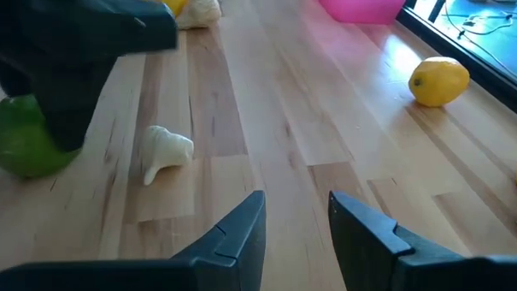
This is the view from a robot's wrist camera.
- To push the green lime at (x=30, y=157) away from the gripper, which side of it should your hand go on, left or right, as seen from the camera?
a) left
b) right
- b
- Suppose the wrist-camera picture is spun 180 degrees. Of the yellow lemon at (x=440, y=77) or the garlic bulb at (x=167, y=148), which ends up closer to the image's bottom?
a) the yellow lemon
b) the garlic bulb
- a
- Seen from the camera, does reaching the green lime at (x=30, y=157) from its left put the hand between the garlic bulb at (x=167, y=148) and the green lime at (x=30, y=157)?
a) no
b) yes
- a
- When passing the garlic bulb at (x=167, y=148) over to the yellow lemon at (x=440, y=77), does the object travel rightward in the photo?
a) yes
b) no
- a
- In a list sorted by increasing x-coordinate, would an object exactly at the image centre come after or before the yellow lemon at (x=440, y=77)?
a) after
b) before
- b
